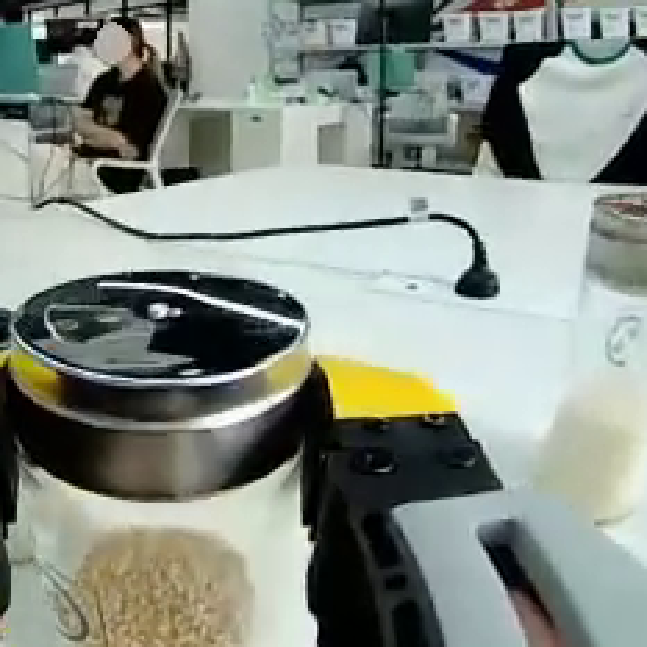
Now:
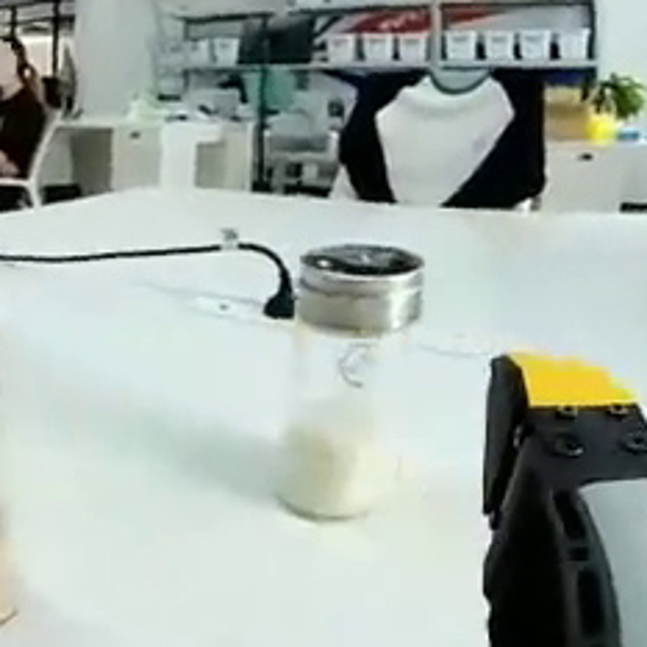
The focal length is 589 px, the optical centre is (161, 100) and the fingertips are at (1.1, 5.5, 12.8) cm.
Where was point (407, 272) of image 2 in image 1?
out of view
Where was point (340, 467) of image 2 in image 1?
[622, 459]
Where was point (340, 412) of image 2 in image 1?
[618, 393]
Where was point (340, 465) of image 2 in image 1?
[623, 455]
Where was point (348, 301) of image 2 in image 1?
out of view
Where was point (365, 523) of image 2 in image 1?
[631, 526]
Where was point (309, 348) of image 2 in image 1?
[594, 313]
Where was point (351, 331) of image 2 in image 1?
out of view
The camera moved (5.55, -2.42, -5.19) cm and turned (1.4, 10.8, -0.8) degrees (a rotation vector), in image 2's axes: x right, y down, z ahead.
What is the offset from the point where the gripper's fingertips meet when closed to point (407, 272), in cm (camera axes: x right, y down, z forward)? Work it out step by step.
Match in image 1: out of view, so can't triangulate
Estimated depth: about 20.7 cm
Right of the camera: about 9.5 cm
Down from the camera: about 6.7 cm
From the fingertips = (right, down, depth) - fingertips = (9.5, 6.7, 20.7) - (1.1, 5.5, 12.8) = (8.4, 1.2, 7.9) cm
Between the fingers? no
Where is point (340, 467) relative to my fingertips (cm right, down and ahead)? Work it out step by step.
Match in image 1: (622, 459)
Lens distortion: too large to triangulate
Estimated depth: about 20.4 cm
Right of the camera: about 7.5 cm
Down from the camera: about 15.5 cm
From the fingertips = (right, down, depth) - fingertips = (7.5, 15.5, 20.4) - (1.1, 5.5, 12.8) = (6.4, 10.0, 7.6) cm
Between the fingers? no
